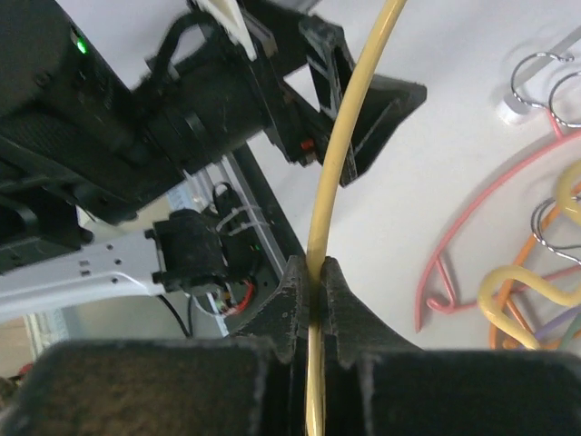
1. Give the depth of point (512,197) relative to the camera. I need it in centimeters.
37.3 cm or so.
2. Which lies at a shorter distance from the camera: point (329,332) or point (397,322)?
point (329,332)
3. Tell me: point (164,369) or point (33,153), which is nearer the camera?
Point (164,369), by the look of it.
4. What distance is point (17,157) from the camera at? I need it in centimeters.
About 16.0 cm from the camera.
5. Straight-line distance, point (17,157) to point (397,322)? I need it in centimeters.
Around 37.4 cm.
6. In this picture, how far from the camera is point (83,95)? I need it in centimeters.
14.8 cm or so.
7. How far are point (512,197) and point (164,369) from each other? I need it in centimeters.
The distance is about 41.3 cm.
